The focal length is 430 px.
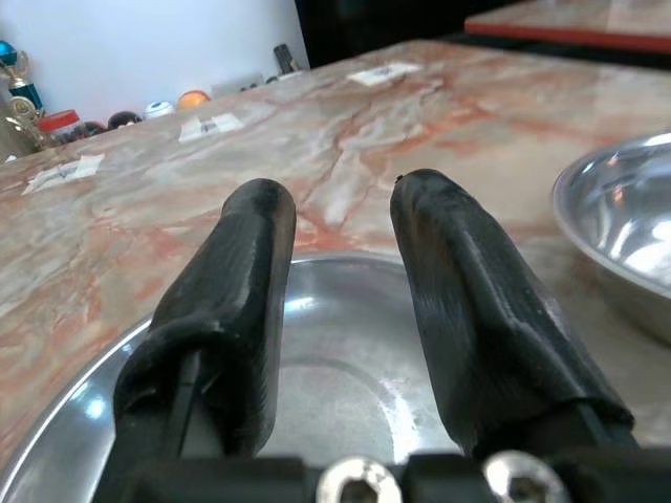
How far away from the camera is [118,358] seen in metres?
0.20

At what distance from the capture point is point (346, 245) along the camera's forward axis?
0.27 meters

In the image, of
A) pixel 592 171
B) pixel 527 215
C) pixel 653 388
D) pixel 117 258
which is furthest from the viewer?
pixel 117 258

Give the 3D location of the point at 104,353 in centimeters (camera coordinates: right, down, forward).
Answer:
(-10.7, 5.1, 19.5)

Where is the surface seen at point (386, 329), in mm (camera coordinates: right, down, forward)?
(22, 38, 186)

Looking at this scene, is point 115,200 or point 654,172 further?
point 115,200

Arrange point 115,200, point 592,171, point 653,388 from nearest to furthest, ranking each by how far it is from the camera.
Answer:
point 653,388, point 592,171, point 115,200

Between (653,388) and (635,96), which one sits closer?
(653,388)

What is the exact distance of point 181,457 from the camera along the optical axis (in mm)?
60

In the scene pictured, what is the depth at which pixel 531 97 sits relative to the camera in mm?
449

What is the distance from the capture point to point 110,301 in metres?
0.28

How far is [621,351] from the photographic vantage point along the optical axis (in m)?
0.16

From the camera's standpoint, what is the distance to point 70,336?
0.848 ft

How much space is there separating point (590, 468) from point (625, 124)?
1.212 ft

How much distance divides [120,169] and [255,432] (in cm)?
59.3

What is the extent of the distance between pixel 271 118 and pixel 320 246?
0.39m

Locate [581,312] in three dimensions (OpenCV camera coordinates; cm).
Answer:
(10.6, 3.0, 18.0)

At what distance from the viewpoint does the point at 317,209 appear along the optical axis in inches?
12.92

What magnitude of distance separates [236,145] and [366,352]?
0.42 metres

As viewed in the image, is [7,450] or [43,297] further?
[43,297]

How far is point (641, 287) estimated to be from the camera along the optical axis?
0.489 ft

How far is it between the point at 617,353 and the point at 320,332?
12.0 cm
